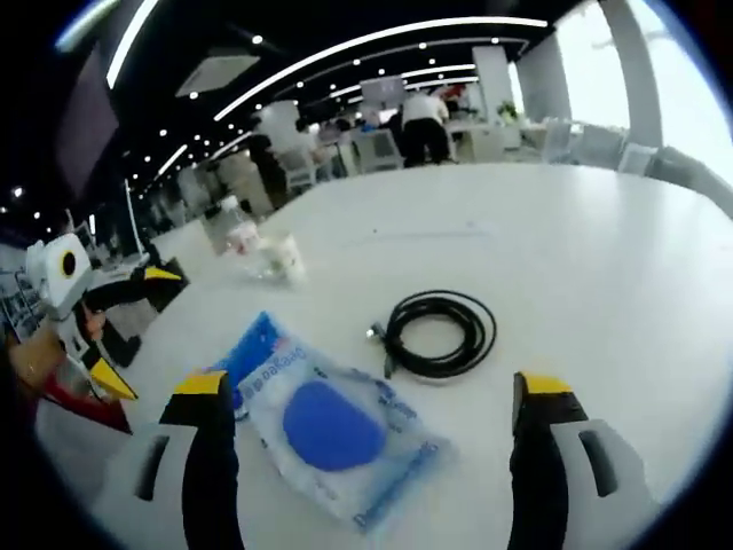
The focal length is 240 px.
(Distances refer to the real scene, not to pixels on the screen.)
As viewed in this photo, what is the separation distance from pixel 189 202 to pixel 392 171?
16.860 feet

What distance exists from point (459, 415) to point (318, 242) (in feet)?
1.49

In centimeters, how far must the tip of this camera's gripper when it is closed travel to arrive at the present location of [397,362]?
11.4

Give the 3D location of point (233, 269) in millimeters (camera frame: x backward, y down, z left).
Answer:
(-547, -2, 351)

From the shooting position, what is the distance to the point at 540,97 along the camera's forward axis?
9.896ft

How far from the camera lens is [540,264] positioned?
0.29 metres

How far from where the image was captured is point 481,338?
0.22 metres

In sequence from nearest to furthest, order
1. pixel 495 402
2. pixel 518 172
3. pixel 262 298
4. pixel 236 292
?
pixel 495 402, pixel 262 298, pixel 236 292, pixel 518 172

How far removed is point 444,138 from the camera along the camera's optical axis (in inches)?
72.90

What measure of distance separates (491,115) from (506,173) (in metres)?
4.84

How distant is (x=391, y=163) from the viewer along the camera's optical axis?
2.31 metres

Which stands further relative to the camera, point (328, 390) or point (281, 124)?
point (281, 124)

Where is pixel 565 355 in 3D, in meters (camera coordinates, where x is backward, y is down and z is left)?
(-0.176, 0.086, -0.195)

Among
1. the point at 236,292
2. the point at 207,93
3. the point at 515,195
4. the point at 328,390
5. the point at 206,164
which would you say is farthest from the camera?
the point at 206,164

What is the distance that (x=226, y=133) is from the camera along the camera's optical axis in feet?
13.42

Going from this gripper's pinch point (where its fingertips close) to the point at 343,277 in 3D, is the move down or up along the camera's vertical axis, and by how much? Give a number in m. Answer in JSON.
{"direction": "up", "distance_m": 0.044}

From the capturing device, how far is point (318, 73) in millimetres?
3851

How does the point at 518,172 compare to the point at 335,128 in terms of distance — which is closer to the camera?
the point at 518,172

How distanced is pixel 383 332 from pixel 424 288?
0.10 m

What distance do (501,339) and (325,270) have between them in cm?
30.5

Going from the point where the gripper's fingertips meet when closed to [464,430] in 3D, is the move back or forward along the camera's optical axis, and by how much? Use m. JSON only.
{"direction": "forward", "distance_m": 0.032}

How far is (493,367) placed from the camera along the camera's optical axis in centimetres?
20.1

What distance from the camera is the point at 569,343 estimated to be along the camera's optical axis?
185 mm

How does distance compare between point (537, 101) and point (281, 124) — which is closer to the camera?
point (281, 124)

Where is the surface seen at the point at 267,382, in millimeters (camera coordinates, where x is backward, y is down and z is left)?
(-226, 120, 112)

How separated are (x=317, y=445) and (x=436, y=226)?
16.50 inches

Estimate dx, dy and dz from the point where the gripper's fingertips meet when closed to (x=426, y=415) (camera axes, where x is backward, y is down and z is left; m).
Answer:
(-0.054, 0.071, -0.037)
